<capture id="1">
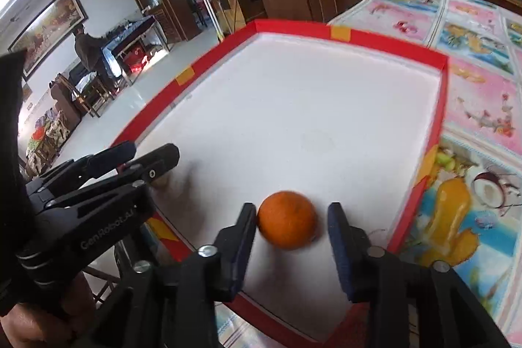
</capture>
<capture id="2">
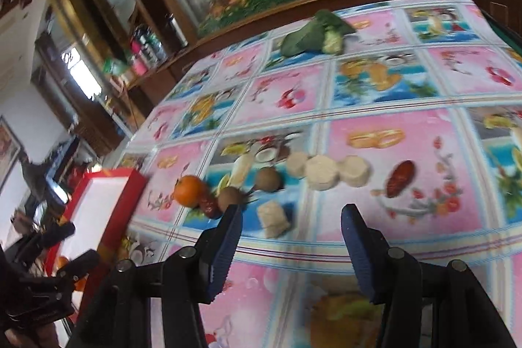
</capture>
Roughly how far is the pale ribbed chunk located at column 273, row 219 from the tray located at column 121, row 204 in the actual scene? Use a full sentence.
Measured in 3D, the distance from the pale ribbed chunk located at column 273, row 219 to the tray located at column 121, row 204 is 242 millimeters.

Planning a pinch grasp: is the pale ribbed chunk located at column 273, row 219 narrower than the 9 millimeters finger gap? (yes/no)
No.

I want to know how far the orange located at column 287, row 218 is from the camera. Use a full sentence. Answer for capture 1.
The orange located at column 287, row 218 has a depth from the camera of 106 millimeters.

